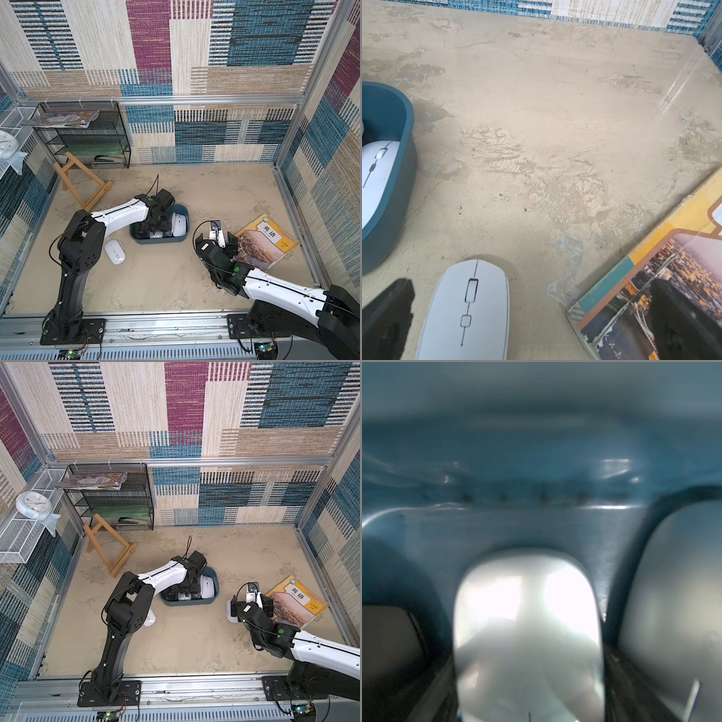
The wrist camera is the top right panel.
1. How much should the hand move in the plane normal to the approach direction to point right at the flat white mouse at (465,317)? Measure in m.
left by 0.046 / down by 0.079
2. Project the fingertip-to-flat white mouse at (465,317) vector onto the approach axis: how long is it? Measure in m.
0.041
